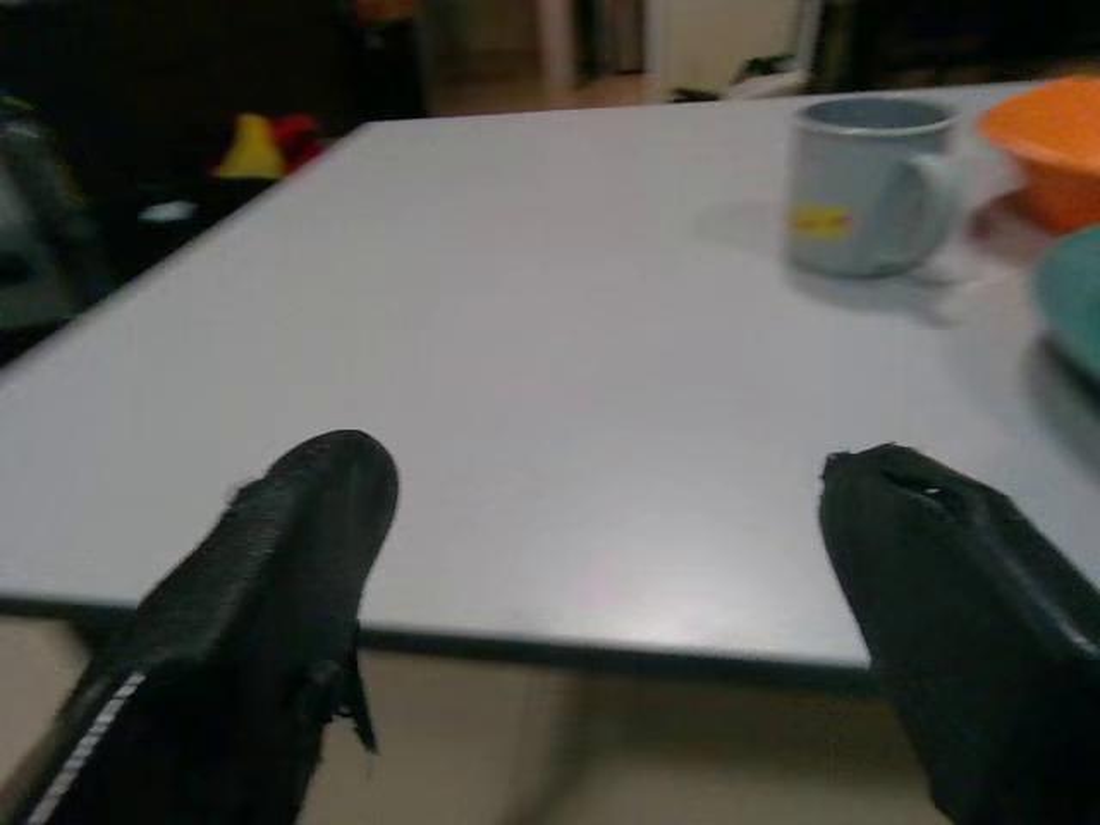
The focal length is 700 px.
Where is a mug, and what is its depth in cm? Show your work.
Position in the image: (877, 179)
Endpoints: (791, 186), (958, 186)
Size in pixels = 958 - 791 = 167 px
Actual size ~ 8.2 cm
Depth = focal length * actual size / size in pixels = 700 * 8.2 / 167 = 34.4 cm
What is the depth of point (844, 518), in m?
0.094
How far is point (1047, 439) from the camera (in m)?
0.274
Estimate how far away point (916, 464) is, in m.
0.082
